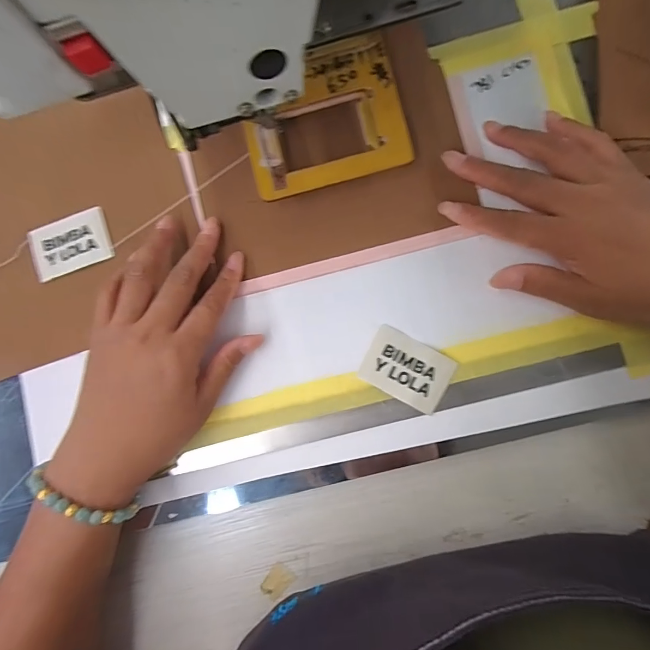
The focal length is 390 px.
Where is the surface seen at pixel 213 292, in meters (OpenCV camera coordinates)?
(-0.074, -0.022, 0.261)

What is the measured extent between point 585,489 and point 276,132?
0.33 metres

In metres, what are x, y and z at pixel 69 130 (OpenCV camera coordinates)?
(-0.244, -0.186, 0.374)

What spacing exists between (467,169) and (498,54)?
3.81 inches

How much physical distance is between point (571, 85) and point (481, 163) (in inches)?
3.60

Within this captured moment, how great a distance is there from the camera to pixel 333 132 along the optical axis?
28.3cm

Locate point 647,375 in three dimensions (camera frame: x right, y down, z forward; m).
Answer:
(0.211, 0.033, 0.256)

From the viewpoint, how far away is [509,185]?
252 mm

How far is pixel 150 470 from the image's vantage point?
0.799 feet

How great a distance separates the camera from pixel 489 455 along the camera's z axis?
0.29 meters

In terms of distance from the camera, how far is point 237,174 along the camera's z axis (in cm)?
27.9

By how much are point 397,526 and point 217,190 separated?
272 mm

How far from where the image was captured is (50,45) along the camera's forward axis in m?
0.14

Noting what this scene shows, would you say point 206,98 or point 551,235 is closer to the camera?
point 206,98

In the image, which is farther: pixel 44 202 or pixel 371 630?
pixel 44 202

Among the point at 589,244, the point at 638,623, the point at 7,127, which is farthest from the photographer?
the point at 7,127

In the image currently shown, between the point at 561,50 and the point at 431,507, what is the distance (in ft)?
1.10

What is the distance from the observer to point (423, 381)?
0.26m

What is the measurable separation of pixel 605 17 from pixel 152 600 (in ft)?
1.75

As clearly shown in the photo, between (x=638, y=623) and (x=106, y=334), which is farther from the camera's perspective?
(x=106, y=334)

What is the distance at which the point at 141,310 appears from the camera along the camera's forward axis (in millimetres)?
246

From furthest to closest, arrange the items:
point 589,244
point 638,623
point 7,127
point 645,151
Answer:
point 7,127
point 645,151
point 589,244
point 638,623

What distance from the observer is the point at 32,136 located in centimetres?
35.2
